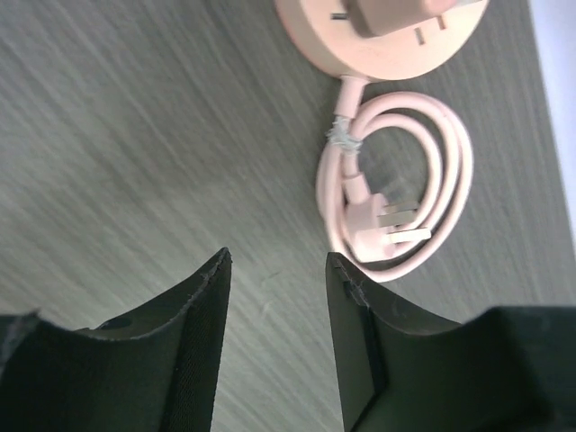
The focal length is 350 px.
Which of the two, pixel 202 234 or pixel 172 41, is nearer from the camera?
pixel 172 41

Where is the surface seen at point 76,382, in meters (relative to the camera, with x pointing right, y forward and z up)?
(-0.026, 0.043, -0.020)

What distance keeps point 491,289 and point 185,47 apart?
0.27 meters

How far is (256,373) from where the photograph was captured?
0.23 metres

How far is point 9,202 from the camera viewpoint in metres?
0.15

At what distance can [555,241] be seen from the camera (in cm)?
27.6

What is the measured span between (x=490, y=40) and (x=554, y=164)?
10.8 centimetres

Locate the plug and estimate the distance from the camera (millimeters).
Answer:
(396,13), 123 millimeters

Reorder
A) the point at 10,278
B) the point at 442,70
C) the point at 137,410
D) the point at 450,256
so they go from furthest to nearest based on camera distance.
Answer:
the point at 450,256 > the point at 442,70 > the point at 10,278 > the point at 137,410

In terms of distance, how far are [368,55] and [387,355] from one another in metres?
0.13

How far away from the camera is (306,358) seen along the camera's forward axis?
0.23 meters

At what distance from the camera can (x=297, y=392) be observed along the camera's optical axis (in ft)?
0.79

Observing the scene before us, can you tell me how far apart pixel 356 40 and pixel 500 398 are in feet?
0.48

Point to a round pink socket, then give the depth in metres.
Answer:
(387, 58), 0.156 metres

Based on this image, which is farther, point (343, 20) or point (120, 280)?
point (120, 280)

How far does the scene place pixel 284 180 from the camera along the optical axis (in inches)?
7.54

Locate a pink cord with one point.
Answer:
[345,103]

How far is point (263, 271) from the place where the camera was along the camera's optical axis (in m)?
0.20

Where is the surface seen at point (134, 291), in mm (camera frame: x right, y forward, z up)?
(-81, 184, -38)

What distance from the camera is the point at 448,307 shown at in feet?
0.85
